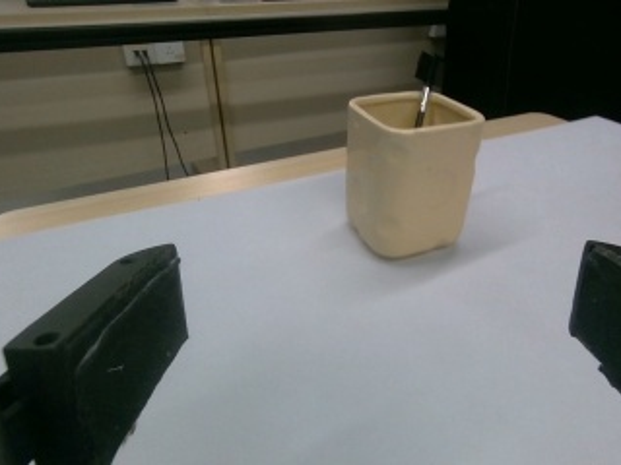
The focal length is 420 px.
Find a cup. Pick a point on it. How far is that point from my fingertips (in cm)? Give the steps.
Where the fingertips would meet: at (372, 260), depth ~ 11.4 cm
Cup: at (412, 163), depth ~ 28.2 cm
Ahead = object depth - fingertip depth = 28.2 - 11.4 = 16.8 cm
Right of the fingertips ~ 4.1 cm
Down from the fingertips ~ -5.4 cm
Distance = sqrt(ahead**2 + right**2 + down**2) = sqrt(16.8**2 + 4.1**2 + (-5.4)**2) = 18.1 cm
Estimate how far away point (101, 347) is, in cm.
6.4
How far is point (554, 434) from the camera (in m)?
0.214
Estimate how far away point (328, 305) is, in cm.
29.3
